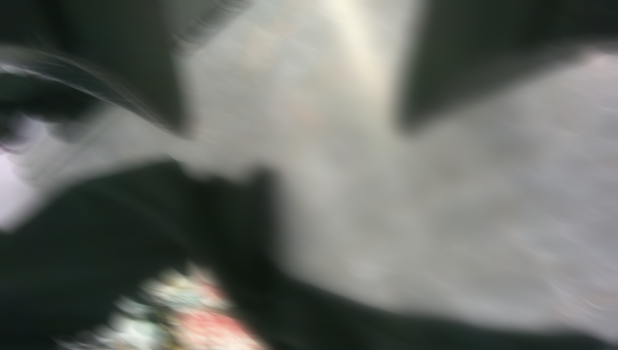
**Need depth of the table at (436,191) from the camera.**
around 30.1 cm

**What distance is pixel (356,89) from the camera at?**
around 31.8 cm

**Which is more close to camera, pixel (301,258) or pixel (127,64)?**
pixel (127,64)

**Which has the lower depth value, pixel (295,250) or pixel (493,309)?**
pixel (493,309)

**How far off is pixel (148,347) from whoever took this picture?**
around 37.4 cm

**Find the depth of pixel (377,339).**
around 33.3 cm

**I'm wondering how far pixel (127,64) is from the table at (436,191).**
around 26.4 cm

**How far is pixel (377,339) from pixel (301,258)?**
around 10.7 cm

